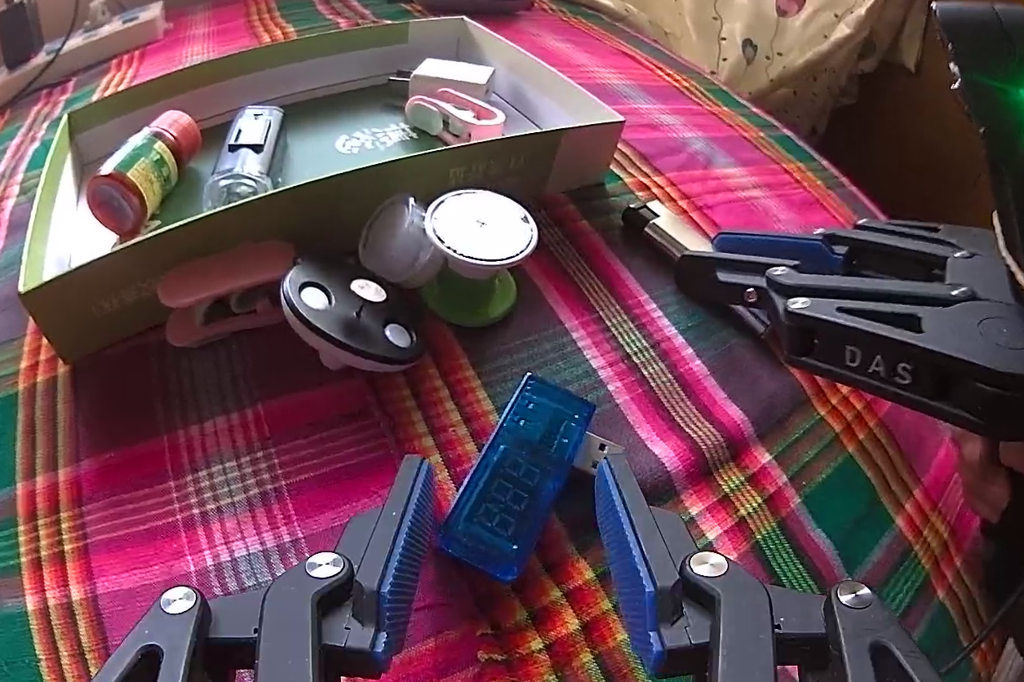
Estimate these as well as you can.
Q: Estimate how far from the lens the green box seen at (88,287) is. I need it in cm.
A: around 11.1 centimeters
Q: What would you say the width of the blue translucent box seen at (496,519) is? I need it in cm.
A: around 2.1 centimeters
Q: Who's farther from the camera here, the pink clip seen at (446,113) or the blue translucent box seen at (496,519)?
A: the pink clip
